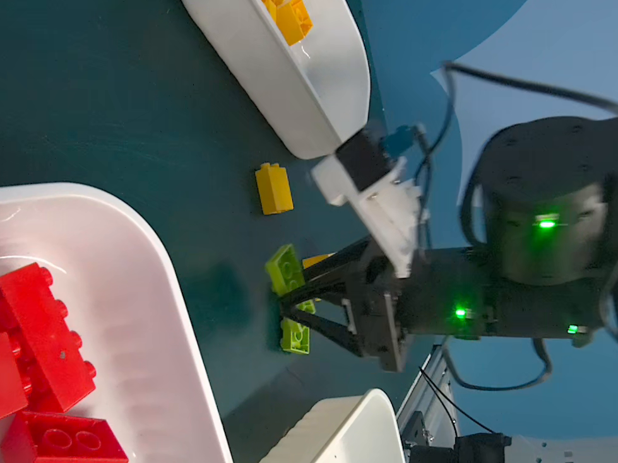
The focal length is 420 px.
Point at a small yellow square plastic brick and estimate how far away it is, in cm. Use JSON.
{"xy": [271, 174], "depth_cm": 38.7}
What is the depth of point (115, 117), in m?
0.27
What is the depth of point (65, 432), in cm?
20.4
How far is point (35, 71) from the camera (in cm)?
23.4
